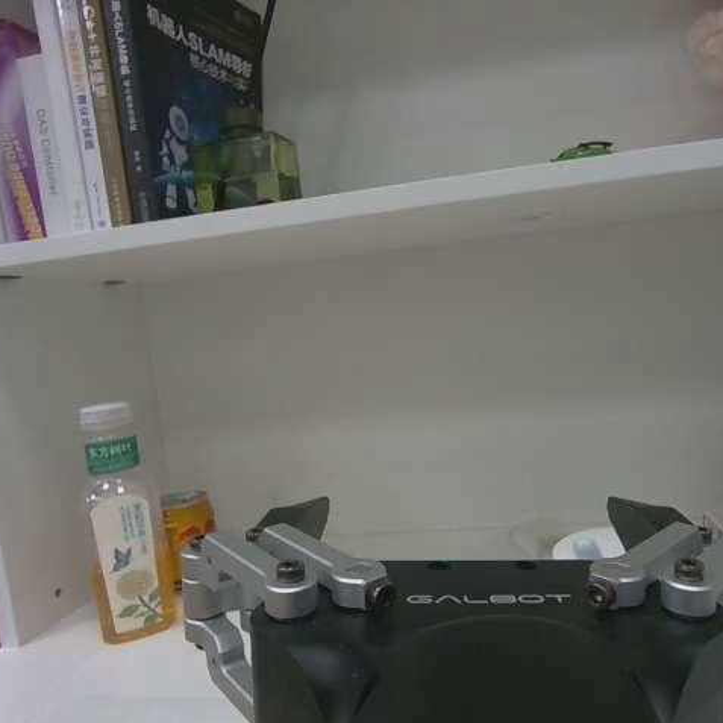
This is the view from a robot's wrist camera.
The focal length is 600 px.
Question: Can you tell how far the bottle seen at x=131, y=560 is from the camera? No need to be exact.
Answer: 51 cm

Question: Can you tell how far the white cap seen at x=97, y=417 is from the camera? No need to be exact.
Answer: 51 cm

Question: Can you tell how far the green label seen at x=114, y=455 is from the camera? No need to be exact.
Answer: 51 cm

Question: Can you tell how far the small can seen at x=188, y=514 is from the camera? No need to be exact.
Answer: 59 cm

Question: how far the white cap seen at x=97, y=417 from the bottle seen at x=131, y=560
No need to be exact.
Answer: 12 cm

